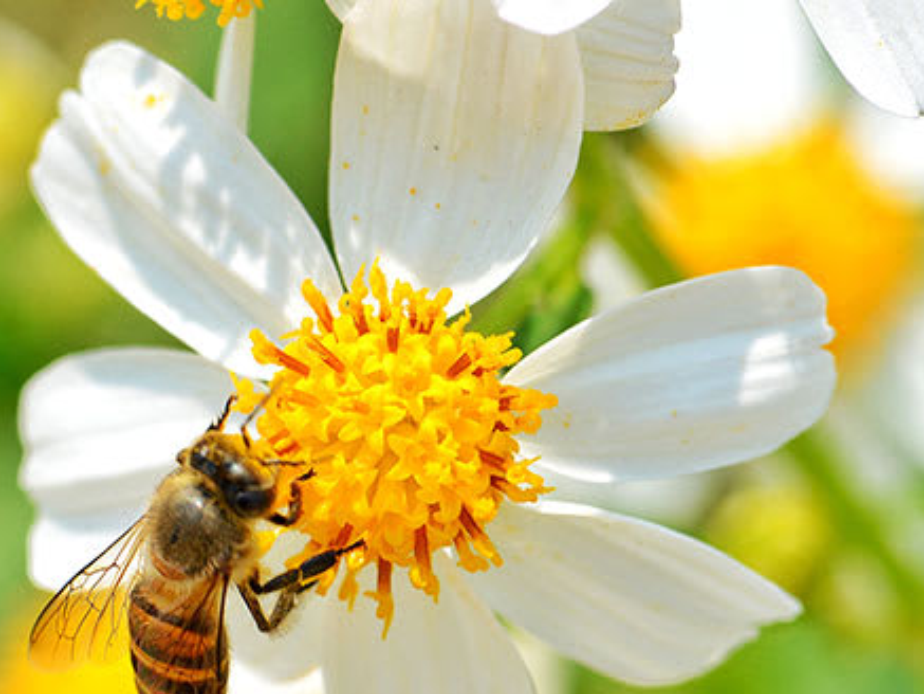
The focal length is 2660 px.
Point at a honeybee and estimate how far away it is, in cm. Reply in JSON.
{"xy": [182, 585], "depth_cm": 9.8}
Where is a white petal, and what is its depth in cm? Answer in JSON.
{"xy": [176, 208], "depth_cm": 9.5}
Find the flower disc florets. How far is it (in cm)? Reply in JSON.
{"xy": [398, 430], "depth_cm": 9.2}
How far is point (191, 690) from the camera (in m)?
0.097
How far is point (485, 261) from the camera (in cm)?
9.2
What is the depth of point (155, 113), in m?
0.094
